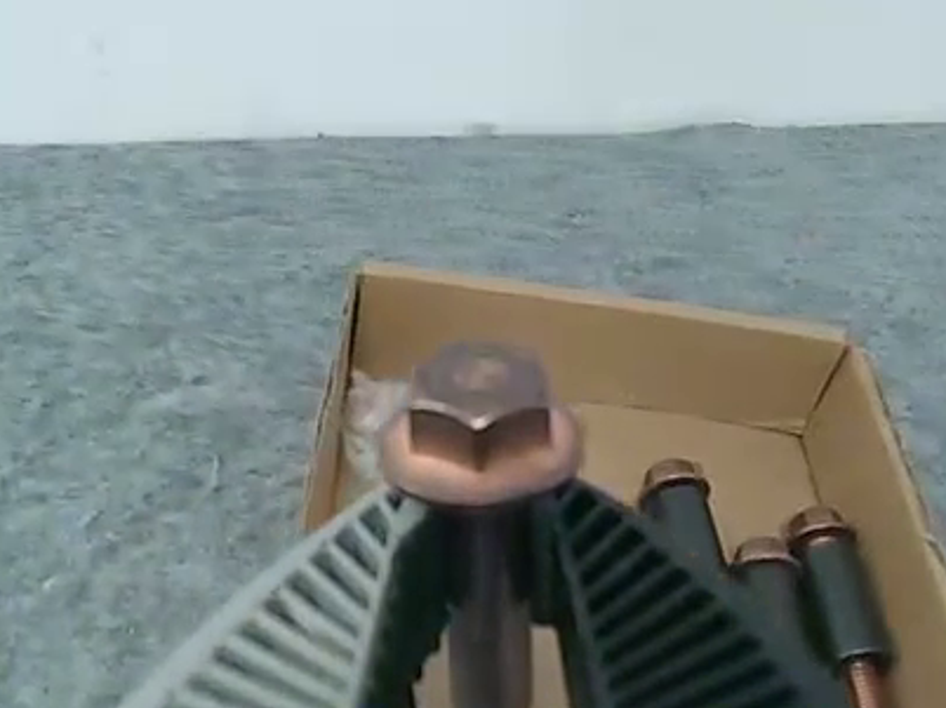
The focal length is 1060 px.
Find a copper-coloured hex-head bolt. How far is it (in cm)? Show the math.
Position in the image: (483, 436)
Edges: (389, 424), (577, 424)
Span in pixels = 577 - 389 = 188 px
Actual span: about 1.9 cm
Distance from the camera = focal length * actual span / span in pixels = 1060 * 1.9 / 188 = 10.7 cm
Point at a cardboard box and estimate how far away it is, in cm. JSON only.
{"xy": [773, 401], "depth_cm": 34.0}
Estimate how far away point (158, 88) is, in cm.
40.8
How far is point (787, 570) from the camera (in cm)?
28.3
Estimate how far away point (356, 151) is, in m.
0.443
